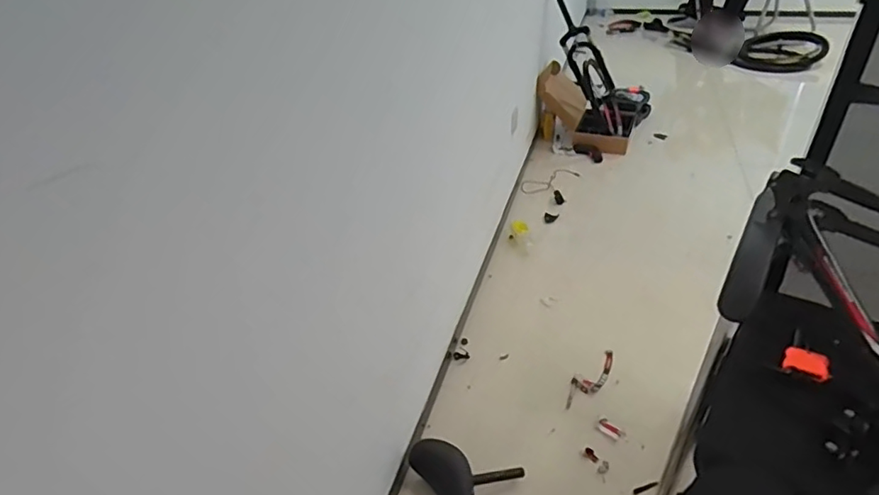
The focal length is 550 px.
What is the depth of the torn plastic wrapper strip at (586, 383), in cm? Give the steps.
Edge pixels: (612, 350), (564, 409)
Actual span ≈ 19.5 cm
Apparent span = √((612 - 564)² + (409 - 350)²) = 76 px
Distance = focal length × actual span / apparent span = 550 × 19.5 / 76 = 141.1 cm
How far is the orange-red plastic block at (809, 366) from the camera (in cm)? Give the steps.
Edge pixels: (782, 360), (831, 376)
Actual span ≈ 7.6 cm
Apparent span = √((831 - 782)² + (376 - 360)²) = 52 px
Distance = focal length × actual span / apparent span = 550 × 7.6 / 52 = 80.4 cm
